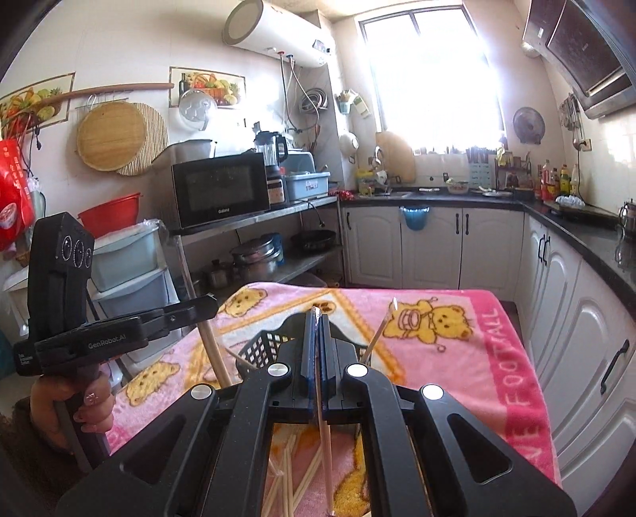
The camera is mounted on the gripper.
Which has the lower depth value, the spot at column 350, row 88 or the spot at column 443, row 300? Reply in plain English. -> The closer one is the spot at column 443, row 300.
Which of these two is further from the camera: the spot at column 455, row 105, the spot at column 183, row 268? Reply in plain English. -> The spot at column 455, row 105 is further away.
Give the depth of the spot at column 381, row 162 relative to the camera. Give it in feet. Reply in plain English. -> 5.5 feet from the camera.
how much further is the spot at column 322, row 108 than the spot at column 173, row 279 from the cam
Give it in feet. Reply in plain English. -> The gap is 2.0 feet.
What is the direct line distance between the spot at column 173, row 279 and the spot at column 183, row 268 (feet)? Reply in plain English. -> 1.2 feet
